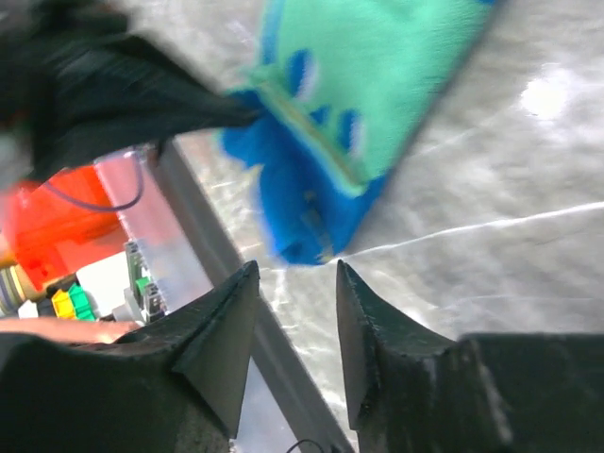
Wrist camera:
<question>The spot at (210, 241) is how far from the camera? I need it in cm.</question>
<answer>I'd say 44.6 cm.</answer>
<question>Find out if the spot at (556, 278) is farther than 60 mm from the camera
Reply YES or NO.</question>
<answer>YES.</answer>
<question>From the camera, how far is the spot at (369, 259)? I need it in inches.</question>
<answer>About 9.0 in.</answer>
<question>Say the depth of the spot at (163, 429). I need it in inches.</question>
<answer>Depth: 2.4 in.</answer>
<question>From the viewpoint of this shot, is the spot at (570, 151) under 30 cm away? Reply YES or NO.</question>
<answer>YES.</answer>
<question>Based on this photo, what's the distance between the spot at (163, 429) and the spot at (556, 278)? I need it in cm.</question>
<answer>I'd say 14.7 cm.</answer>
